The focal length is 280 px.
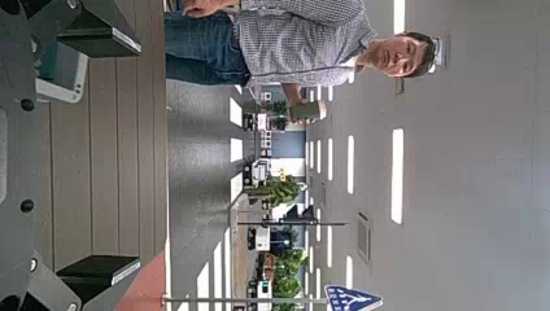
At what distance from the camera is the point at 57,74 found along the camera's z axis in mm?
346

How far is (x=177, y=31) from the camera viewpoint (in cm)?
115.6

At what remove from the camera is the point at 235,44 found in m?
1.185

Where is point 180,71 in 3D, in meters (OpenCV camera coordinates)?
(-0.455, -0.410, 1.338)

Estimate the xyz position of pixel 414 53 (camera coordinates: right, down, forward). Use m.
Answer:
(0.576, -0.434, 1.162)

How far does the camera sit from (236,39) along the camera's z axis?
1179 mm

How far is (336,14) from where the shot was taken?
108.1 centimetres

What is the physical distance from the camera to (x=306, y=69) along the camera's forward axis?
123.7 cm

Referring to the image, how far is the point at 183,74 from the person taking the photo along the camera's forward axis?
1.345 meters

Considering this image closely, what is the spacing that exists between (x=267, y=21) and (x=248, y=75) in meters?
0.250

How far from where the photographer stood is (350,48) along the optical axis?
3.866 ft

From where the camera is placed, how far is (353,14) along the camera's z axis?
109.4 cm

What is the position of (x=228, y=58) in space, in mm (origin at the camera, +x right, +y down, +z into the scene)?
(-205, -429, 1218)
